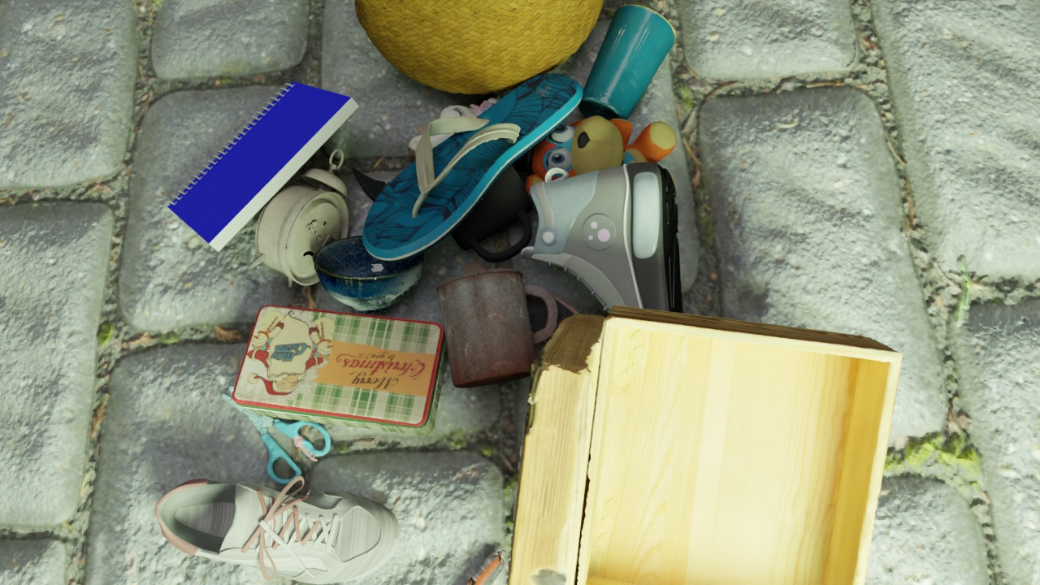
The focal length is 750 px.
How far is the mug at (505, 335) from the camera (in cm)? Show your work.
Opposite edges: (442, 316), (558, 316)
True size across the line of sight ≈ 11.9 cm
Size in the image = 558 - 442 = 116 px
Distance = focal length * true size / size in the image = 750 * 11.9 / 116 = 76.9 cm
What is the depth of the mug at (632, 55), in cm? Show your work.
Opposite edges: (652, 9), (607, 118)
True size across the line of sight ≈ 13.4 cm
Size in the image = sqrt((652 - 607)^2 + (118 - 9)^2) = 118 px
Distance = focal length * true size / size in the image = 750 * 13.4 / 118 = 85.2 cm
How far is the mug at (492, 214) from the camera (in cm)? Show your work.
Opposite edges: (520, 177), (460, 248)
True size across the line of sight ≈ 10.0 cm
Size in the image = sqrt((520 - 460)^2 + (248 - 177)^2) = 93 px
Distance = focal length * true size / size in the image = 750 * 10.0 / 93 = 80.6 cm
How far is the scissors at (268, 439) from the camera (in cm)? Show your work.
Opposite edges: (227, 393), (282, 484)
True size across the line of sight ≈ 11.2 cm
Size in the image = sqrt((282 - 227)^2 + (484 - 393)^2) = 106 px
Distance = focal length * true size / size in the image = 750 * 11.2 / 106 = 79.2 cm
